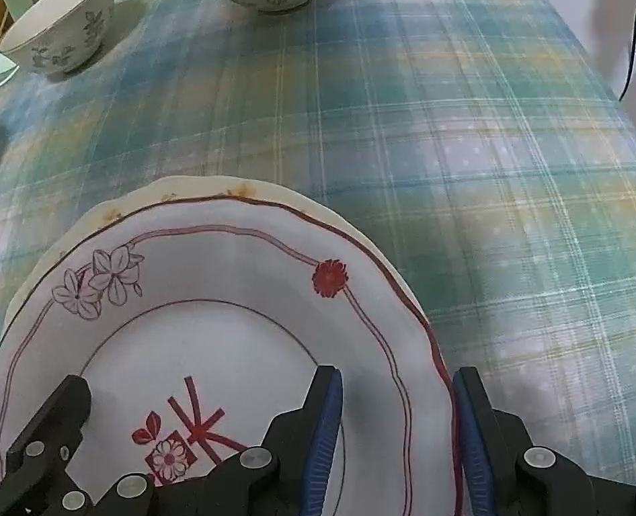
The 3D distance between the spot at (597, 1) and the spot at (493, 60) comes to 54 centimeters.
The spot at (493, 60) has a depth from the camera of 24 centimeters.
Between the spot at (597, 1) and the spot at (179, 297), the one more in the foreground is the spot at (179, 297).
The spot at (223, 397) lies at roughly 14 centimeters from the camera.
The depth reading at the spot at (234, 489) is 7 centimeters.
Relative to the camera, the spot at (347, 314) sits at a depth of 13 centimeters.
